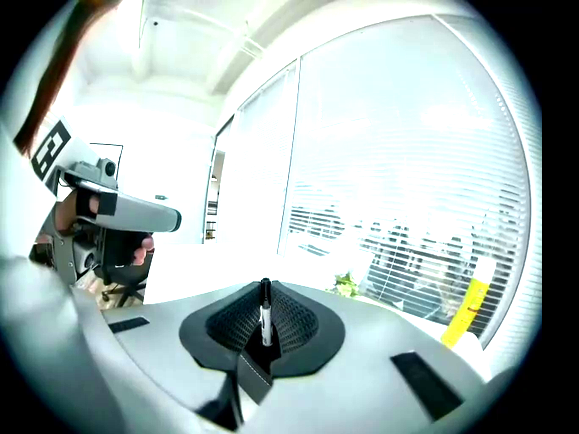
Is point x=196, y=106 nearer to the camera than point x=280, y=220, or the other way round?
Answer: Point x=280, y=220.
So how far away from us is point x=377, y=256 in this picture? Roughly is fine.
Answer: About 35 centimeters.
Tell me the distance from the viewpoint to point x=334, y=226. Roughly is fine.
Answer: About 48 centimeters.
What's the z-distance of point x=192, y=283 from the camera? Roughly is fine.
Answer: About 32 centimeters.
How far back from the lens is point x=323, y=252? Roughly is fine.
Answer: About 51 centimeters.
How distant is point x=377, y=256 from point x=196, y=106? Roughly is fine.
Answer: About 306 centimeters.
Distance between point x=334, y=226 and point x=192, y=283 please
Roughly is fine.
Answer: About 54 centimeters.
